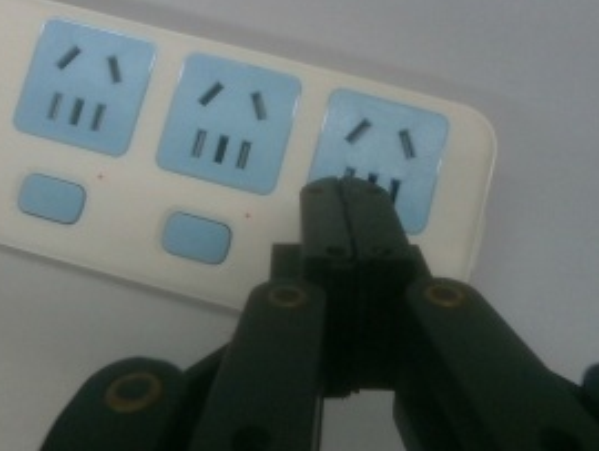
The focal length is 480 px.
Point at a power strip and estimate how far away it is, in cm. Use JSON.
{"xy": [109, 143], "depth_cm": 13.2}
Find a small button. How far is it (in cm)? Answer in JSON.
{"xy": [49, 201], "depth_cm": 13.1}
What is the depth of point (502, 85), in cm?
16.4
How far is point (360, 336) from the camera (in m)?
0.079
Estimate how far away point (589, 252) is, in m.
0.159
